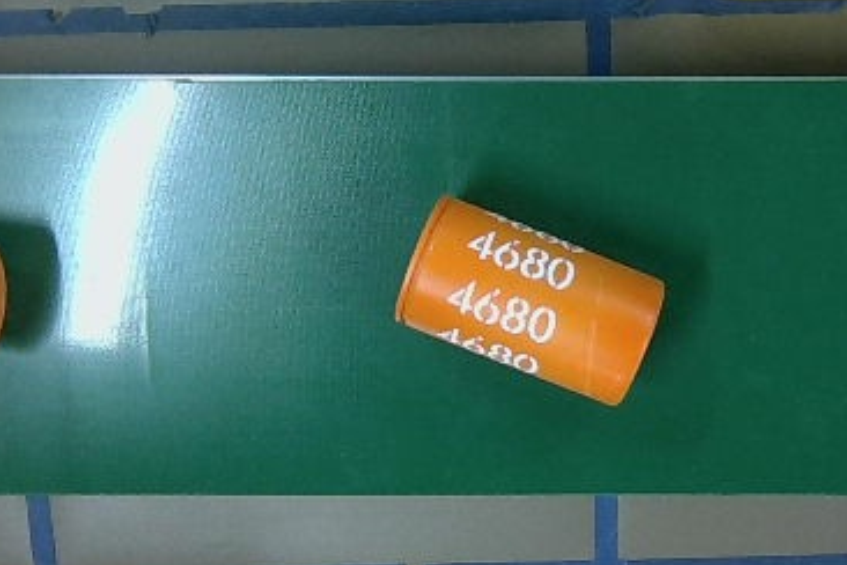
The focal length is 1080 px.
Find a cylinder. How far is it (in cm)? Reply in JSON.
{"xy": [496, 288], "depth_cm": 35.0}
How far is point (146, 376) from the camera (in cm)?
38.4
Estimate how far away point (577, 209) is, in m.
0.38
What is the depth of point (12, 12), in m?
0.43
